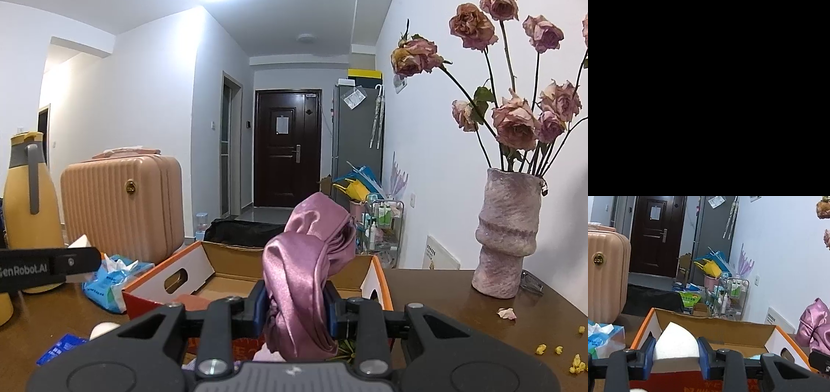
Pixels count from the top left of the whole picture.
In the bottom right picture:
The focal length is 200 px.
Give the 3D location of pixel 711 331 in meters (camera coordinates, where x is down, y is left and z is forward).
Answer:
(0.093, -0.007, 0.508)

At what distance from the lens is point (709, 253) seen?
296.4 cm

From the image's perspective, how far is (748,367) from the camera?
0.325 feet

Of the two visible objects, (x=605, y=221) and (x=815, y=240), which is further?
(x=605, y=221)

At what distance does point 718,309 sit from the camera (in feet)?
7.31

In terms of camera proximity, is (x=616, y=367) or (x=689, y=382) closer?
(x=616, y=367)

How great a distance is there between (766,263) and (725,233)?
1.37 metres

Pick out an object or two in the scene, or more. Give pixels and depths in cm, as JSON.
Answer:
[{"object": "blue tissue pack", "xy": [588, 341], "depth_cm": 31.4}, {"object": "white sponge wedge", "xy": [675, 343], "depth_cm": 13.6}, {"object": "open cardboard box", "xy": [733, 332], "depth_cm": 51.4}]

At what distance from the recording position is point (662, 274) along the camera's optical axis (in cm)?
468.0

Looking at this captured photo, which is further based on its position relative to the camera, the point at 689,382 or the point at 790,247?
the point at 790,247

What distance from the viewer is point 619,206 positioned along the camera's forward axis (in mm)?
3404

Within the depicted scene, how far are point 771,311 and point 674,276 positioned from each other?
3.49 metres

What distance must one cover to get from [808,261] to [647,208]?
407.9 cm

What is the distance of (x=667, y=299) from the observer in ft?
4.08

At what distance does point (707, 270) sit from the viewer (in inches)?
107.39

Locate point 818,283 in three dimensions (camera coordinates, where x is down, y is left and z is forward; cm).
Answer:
(-5.5, -61.7, 103.2)

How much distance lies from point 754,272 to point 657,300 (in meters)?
1.13

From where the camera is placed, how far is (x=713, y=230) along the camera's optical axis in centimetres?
292.6
